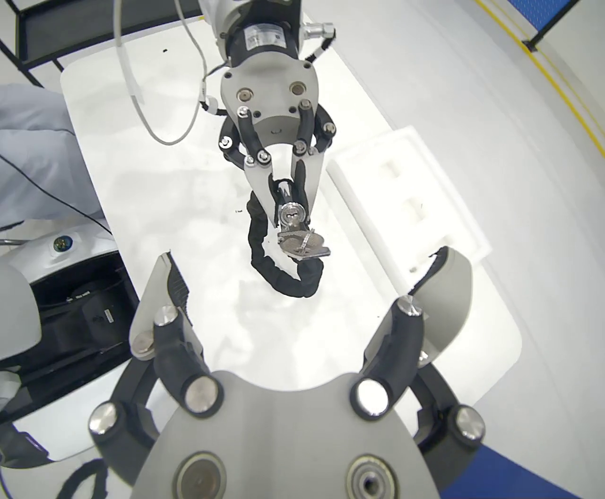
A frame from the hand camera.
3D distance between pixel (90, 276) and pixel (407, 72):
74 inches
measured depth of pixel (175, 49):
19 inches
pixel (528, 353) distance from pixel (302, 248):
64 inches
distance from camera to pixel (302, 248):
6 inches
